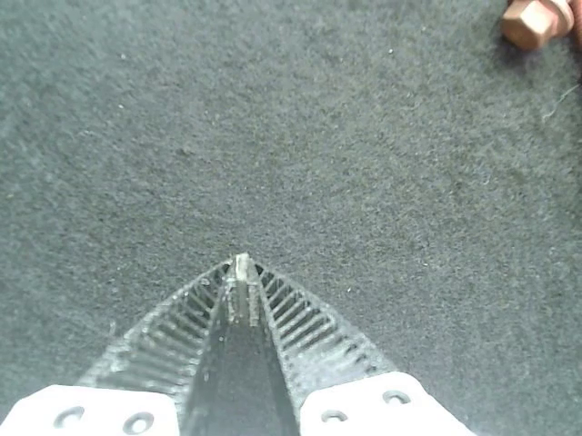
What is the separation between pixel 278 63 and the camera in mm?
126

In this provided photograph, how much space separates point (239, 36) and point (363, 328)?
0.097 metres

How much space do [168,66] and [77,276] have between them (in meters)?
0.068

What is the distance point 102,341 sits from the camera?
0.405 ft

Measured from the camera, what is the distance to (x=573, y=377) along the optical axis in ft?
0.446

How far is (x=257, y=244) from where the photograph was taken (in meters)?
0.127

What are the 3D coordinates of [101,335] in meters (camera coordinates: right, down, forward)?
(-0.054, 0.036, 0.123)

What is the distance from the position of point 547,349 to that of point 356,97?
0.104m

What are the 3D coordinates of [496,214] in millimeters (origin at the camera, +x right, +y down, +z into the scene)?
(69, 1, 134)

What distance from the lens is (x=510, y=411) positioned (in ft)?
0.442

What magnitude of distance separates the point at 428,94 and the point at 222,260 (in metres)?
0.083

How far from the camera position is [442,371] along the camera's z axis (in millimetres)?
133

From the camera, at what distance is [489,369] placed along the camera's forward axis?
13.4 centimetres

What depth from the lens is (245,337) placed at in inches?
4.86

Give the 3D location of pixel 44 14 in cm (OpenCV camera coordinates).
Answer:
(-6.9, -5.8, 12.0)

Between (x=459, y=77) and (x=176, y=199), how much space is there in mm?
96

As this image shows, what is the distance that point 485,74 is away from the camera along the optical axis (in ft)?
0.433

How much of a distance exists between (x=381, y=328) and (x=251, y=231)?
0.051 meters
